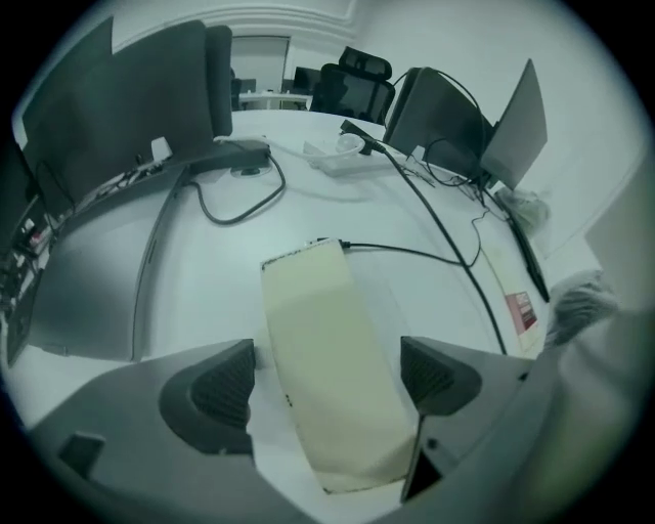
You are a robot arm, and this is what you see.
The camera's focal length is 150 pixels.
Check: the point at [350, 126] nearer than 0.1m to camera? Nope
Check: the point at [267, 257] nearer than 0.1m to camera? Nope
Check: the point at [378, 299] nearer than 0.066m to camera? Nope
Check: the point at [361, 174] nearer than 0.4m to camera? Yep
Check: the point at [396, 252] nearer than 0.09m to camera? Nope
